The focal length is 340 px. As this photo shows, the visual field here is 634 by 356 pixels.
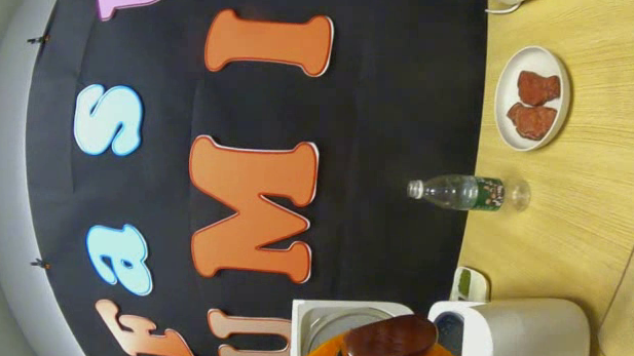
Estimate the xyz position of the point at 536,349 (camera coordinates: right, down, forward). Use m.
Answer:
(0.224, 0.211, 0.244)

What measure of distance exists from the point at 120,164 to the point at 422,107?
746 mm

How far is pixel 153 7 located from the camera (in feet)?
2.100

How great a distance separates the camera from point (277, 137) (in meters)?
0.715

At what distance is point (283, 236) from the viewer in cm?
75.3

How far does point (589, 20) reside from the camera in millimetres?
294

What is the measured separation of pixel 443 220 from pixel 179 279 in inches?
27.50

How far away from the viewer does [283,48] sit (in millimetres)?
680

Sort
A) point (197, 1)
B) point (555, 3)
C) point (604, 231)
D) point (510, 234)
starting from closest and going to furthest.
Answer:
1. point (604, 231)
2. point (555, 3)
3. point (510, 234)
4. point (197, 1)

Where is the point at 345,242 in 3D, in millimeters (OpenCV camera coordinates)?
(66, 174, 765)

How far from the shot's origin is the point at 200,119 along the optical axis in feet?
2.291

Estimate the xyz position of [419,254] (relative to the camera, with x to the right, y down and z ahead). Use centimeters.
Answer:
(25.6, 22.3, 78.1)

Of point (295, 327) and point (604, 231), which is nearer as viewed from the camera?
point (604, 231)

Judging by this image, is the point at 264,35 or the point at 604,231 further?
the point at 264,35

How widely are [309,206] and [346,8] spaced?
0.531 m

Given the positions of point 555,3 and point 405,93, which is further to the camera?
point 405,93

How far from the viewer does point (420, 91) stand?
0.711 meters

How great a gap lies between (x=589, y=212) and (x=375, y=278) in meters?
0.560

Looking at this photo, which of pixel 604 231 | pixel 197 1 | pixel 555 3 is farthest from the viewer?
pixel 197 1

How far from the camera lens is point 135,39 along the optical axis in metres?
0.653

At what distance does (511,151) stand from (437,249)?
0.359m

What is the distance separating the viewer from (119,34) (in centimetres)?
64.6

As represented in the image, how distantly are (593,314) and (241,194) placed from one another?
2.349 feet
